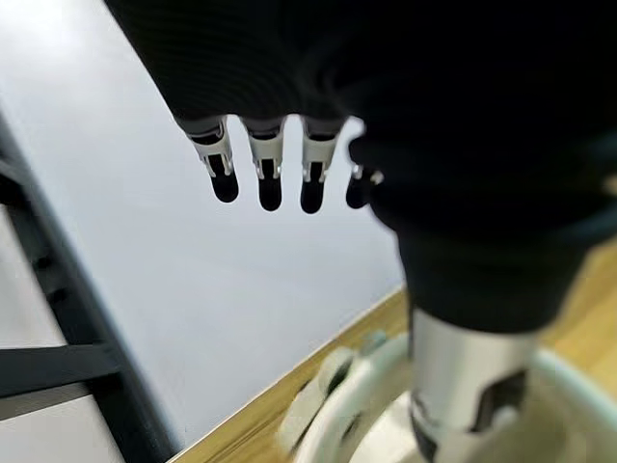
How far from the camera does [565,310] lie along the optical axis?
0.626ft

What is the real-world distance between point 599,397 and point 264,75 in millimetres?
139

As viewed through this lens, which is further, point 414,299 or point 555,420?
point 555,420

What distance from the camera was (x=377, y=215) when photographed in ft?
0.24

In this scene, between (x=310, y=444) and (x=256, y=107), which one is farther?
(x=310, y=444)

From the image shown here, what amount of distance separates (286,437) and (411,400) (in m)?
0.10

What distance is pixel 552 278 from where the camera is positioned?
6.0 centimetres

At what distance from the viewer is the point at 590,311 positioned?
0.19 metres

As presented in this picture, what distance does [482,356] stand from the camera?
0.07 metres

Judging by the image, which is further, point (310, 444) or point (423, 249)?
point (310, 444)

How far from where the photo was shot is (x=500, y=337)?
0.231 ft

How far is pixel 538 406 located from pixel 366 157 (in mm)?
109

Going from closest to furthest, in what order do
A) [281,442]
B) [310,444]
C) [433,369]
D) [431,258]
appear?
[431,258] → [433,369] → [310,444] → [281,442]

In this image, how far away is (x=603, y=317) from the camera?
18.8 cm

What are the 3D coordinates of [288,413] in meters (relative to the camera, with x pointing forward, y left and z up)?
(0.178, 0.016, -0.096)

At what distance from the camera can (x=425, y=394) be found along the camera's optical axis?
9.3cm

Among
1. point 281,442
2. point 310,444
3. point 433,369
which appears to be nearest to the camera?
point 433,369

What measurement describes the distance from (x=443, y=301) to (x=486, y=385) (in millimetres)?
30

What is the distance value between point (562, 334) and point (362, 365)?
136 mm

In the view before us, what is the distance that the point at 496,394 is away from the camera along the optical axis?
8.6cm

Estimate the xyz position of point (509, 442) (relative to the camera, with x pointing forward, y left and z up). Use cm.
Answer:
(10.9, -7.0, -7.0)

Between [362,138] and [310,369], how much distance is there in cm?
16.2

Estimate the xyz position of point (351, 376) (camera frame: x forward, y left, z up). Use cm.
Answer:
(14.9, -1.7, -6.3)
